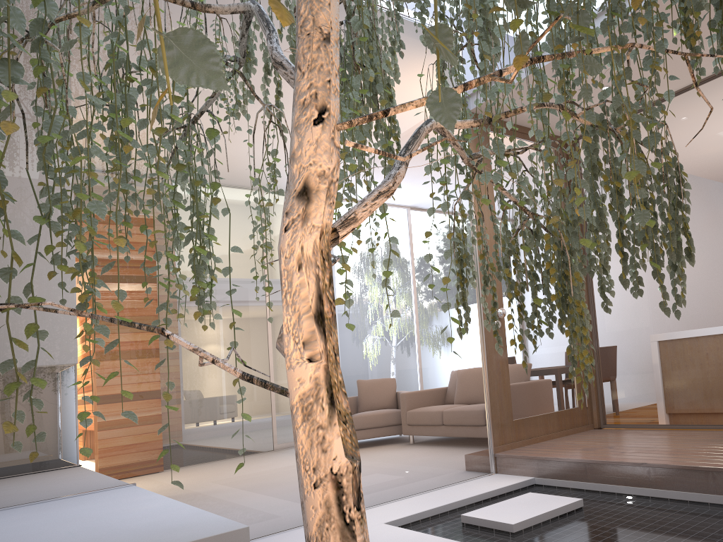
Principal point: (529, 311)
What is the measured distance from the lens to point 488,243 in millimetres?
4310

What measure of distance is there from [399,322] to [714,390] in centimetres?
222

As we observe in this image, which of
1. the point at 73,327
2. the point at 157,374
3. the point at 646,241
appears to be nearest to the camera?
the point at 646,241

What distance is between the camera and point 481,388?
4113mm

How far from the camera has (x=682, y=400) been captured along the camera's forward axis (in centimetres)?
434

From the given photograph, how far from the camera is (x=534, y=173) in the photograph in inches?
68.5

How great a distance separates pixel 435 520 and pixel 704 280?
241 cm

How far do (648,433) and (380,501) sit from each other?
1.91 meters

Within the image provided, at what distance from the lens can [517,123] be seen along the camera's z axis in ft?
15.2

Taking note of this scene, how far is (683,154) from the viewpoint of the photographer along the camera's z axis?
14.2 ft

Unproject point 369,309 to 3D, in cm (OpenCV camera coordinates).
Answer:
(-96, -1, 359)

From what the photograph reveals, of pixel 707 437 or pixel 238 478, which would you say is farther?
pixel 707 437

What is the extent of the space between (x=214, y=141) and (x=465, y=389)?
254 cm

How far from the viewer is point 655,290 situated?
14.8 ft

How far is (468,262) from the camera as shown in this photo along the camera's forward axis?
1995mm

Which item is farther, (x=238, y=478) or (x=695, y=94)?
(x=695, y=94)

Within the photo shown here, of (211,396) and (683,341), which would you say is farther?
(683,341)

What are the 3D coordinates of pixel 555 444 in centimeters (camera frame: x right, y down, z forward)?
(21, 95, 421)

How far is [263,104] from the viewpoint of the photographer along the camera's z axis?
1799mm

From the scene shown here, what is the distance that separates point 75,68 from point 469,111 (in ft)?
7.42

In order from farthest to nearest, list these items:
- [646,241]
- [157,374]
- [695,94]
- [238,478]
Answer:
[695,94], [238,478], [157,374], [646,241]

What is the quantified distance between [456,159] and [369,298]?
6.97ft

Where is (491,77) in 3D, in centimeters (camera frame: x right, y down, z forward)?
(-7, -39, 100)
